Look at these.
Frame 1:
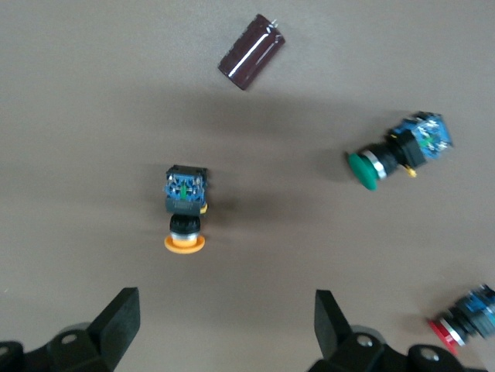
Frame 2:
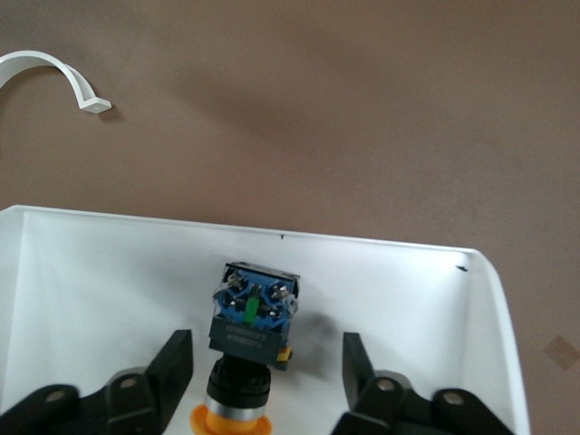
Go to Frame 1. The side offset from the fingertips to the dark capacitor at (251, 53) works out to 0.5 in right.
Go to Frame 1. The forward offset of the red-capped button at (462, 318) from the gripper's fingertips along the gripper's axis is 6.0 in.
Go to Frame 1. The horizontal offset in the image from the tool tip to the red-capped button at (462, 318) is 9.8 in right.
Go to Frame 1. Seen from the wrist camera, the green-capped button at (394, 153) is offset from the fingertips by 5.4 in right.
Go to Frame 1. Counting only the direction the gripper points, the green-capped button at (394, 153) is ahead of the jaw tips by 4.0 in.
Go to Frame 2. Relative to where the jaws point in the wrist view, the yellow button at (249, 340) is 0.3 in up.
